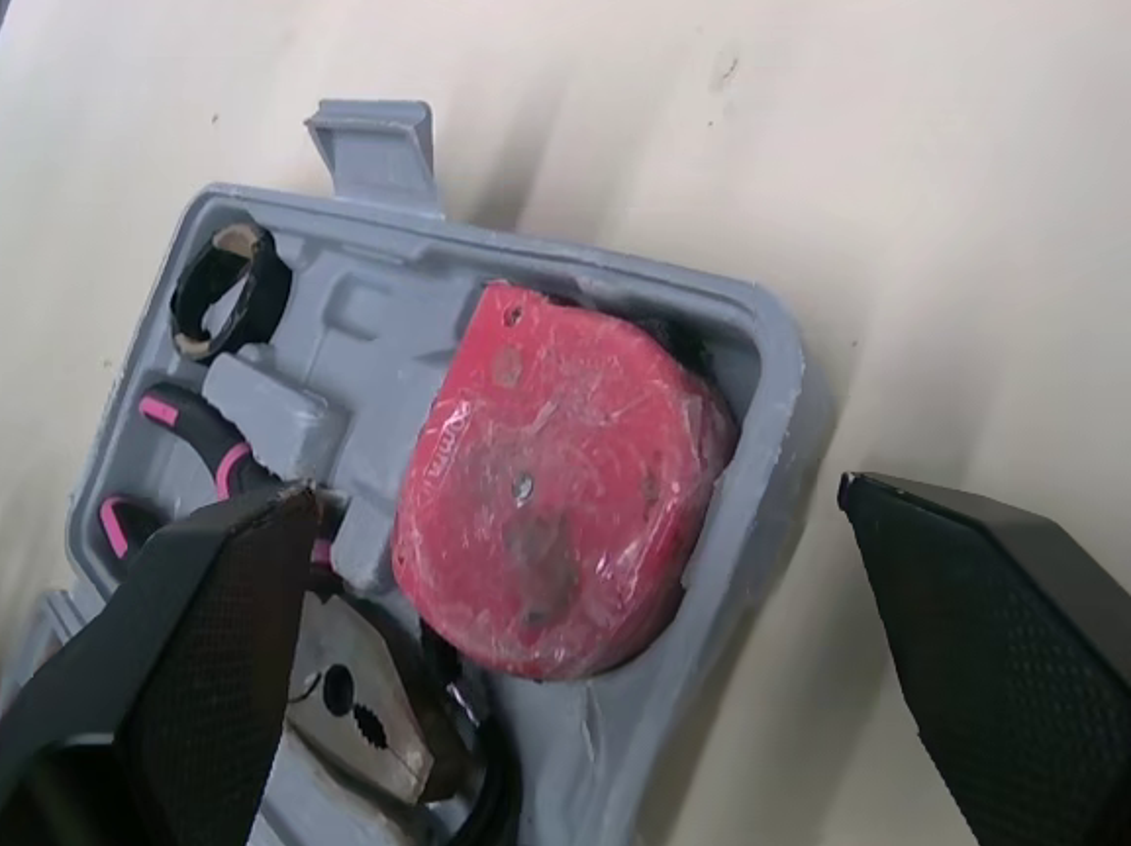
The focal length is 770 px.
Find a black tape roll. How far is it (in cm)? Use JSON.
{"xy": [240, 251], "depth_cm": 21.9}
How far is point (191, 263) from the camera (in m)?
0.227
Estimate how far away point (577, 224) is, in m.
0.148
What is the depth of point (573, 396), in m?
0.123
